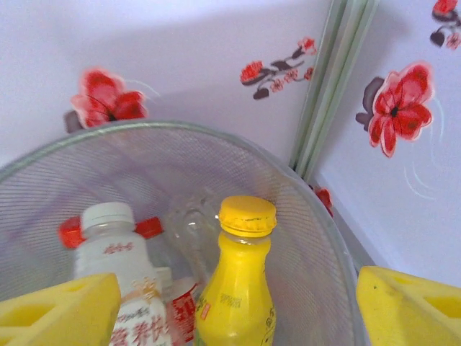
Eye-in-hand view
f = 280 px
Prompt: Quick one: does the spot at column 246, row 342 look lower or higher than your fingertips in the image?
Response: Lower

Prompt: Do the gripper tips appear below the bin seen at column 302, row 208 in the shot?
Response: Yes

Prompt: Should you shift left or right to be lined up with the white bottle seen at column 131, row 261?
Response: Left

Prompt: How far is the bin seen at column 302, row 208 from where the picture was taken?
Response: 18.8 cm

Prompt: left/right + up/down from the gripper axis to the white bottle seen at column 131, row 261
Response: Left: 7.5 cm and down: 7.1 cm

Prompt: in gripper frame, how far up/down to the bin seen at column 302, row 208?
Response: Down: 2.8 cm

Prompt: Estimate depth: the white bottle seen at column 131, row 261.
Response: 20.3 cm

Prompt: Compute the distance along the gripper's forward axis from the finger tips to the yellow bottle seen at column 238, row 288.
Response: 7.9 cm

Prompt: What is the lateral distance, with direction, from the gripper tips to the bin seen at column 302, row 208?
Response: Right: 4.5 cm

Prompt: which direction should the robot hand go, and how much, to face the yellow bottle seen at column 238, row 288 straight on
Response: Right: 0.2 cm and down: 8.8 cm

